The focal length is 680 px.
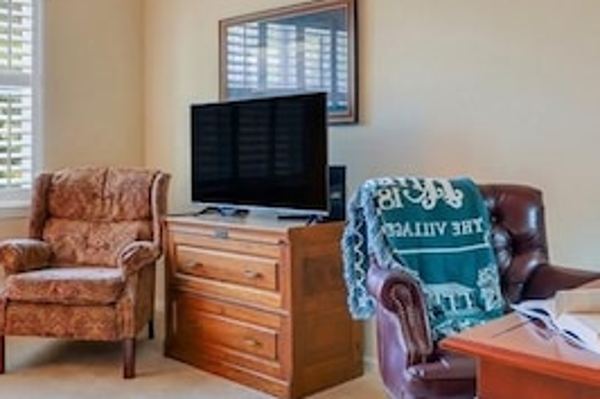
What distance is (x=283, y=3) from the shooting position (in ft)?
12.9

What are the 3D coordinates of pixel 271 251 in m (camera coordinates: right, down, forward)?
(-0.15, 0.24, 3.24)

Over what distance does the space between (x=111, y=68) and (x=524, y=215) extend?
3046mm

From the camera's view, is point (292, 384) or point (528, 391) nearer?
point (528, 391)

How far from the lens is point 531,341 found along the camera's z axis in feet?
4.30

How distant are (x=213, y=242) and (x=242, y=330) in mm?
468

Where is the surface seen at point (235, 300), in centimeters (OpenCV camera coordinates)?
(-34, 50, 343)

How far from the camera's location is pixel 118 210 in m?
3.92

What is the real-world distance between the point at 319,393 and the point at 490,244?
1.24 m

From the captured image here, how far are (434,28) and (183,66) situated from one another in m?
1.85

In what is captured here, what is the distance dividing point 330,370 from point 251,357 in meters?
0.39

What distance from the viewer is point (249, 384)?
3.35 metres

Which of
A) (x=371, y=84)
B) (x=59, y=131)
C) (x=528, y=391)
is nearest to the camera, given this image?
(x=528, y=391)

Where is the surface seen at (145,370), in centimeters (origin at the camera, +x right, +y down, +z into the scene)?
(-82, 89, 354)

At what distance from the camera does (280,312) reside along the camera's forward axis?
3.23 metres

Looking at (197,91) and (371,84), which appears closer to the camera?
(371,84)

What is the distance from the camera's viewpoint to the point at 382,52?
11.6 feet

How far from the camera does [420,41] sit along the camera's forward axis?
340 centimetres

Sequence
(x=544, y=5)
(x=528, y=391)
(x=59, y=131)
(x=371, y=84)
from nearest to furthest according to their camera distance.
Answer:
(x=528, y=391)
(x=544, y=5)
(x=371, y=84)
(x=59, y=131)

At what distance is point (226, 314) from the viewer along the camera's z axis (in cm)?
348

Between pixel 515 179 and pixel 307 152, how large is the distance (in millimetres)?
941

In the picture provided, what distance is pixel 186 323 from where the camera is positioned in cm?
368
